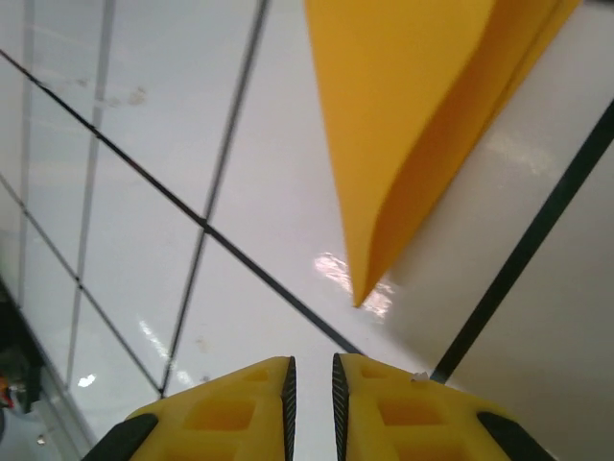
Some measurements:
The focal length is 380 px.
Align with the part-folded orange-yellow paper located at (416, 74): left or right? right
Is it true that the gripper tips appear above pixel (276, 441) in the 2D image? yes
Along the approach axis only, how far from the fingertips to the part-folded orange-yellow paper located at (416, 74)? around 1.1 inches
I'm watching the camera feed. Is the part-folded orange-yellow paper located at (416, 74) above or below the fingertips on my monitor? above
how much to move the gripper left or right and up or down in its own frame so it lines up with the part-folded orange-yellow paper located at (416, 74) right by 0.9 inches, up by 2.6 inches
